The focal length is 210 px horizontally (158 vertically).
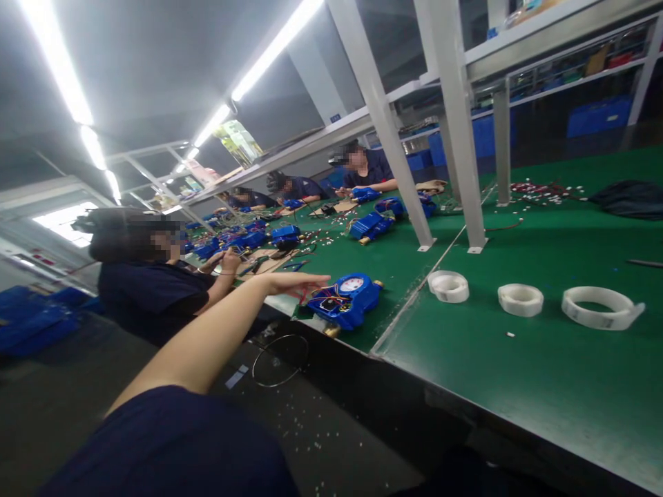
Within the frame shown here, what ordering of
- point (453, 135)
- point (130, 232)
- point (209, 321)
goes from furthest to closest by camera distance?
point (130, 232) > point (453, 135) > point (209, 321)

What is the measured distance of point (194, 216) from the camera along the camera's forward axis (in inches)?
109.99

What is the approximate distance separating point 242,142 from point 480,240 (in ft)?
3.102

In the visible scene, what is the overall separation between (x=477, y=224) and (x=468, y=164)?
0.606 feet

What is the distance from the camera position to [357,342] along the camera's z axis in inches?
16.48

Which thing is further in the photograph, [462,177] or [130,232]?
[130,232]

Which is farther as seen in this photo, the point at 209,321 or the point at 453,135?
the point at 453,135

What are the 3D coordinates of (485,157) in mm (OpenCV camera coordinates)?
(606, -470, 797)

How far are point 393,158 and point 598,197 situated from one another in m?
0.603

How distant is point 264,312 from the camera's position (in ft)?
3.709

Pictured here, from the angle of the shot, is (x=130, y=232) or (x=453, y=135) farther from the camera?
(x=130, y=232)

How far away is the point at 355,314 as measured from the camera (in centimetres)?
40.4

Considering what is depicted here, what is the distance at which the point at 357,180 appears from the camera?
1613 mm

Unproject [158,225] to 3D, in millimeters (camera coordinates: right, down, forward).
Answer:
(-661, -117, 903)

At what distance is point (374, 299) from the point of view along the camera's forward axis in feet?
1.502

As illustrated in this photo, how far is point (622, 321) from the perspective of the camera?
255 mm

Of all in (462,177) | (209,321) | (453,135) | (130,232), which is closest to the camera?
(209,321)

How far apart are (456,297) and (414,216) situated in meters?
0.297

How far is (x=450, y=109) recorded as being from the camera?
360mm

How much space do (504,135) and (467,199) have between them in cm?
34.7

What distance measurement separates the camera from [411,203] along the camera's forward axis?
0.540 metres

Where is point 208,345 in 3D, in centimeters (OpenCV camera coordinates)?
(-15.2, 16.3, 28.0)

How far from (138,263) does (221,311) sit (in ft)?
2.365
